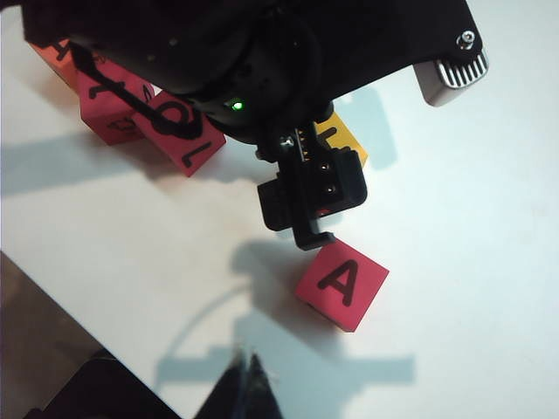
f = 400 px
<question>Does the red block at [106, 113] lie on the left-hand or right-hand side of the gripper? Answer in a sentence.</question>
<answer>For alignment with the red block at [106, 113], the direction of travel is left.</answer>
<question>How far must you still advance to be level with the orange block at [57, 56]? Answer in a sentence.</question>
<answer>The axial distance from the jaws to the orange block at [57, 56] is 30.3 cm.</answer>
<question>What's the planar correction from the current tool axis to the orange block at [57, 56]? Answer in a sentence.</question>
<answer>For the TCP to aim directly at the orange block at [57, 56], the required in-plane correction is 19.7 cm to the left and 1.2 cm up.</answer>
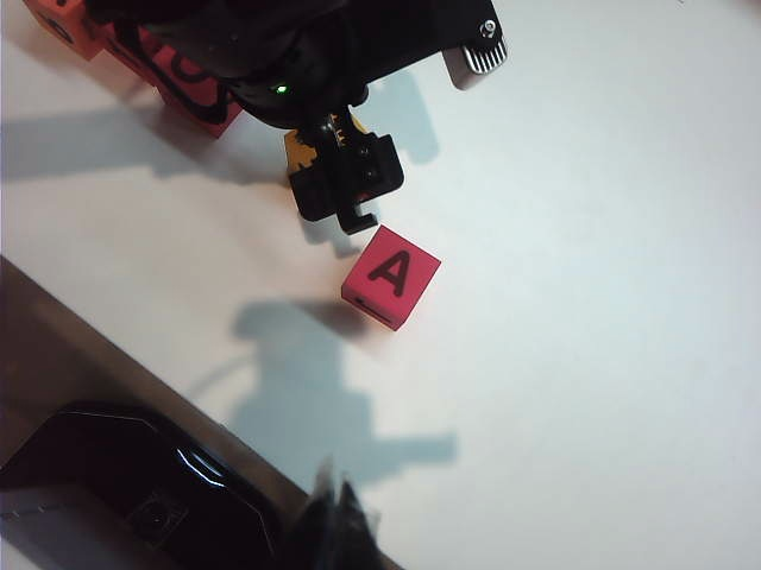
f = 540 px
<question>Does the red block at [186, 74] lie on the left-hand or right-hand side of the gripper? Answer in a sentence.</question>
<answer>For alignment with the red block at [186, 74], the direction of travel is left.</answer>
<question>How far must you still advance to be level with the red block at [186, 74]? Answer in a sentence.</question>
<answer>The axial distance from the jaws to the red block at [186, 74] is 34.5 cm.</answer>
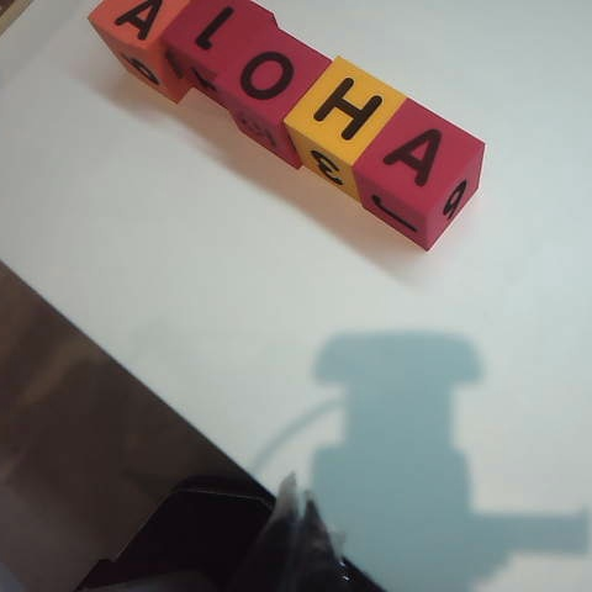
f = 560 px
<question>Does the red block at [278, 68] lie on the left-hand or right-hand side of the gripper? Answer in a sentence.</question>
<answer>For alignment with the red block at [278, 68], the direction of travel is left.</answer>
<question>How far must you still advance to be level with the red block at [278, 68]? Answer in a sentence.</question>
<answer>The axial distance from the jaws to the red block at [278, 68] is 28.0 cm.</answer>
